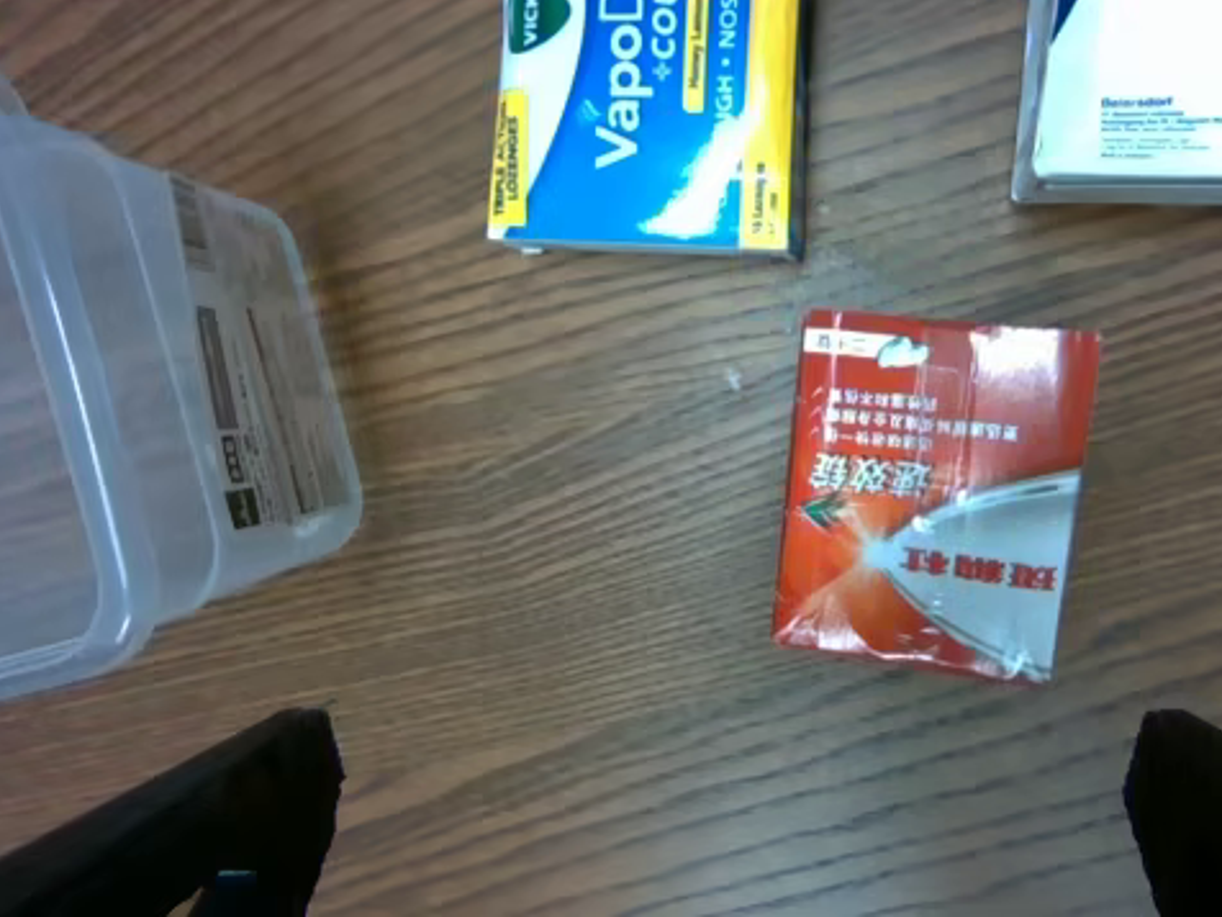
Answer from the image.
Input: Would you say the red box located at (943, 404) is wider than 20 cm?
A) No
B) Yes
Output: A)
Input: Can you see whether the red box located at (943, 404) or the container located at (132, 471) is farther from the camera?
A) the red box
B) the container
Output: A)
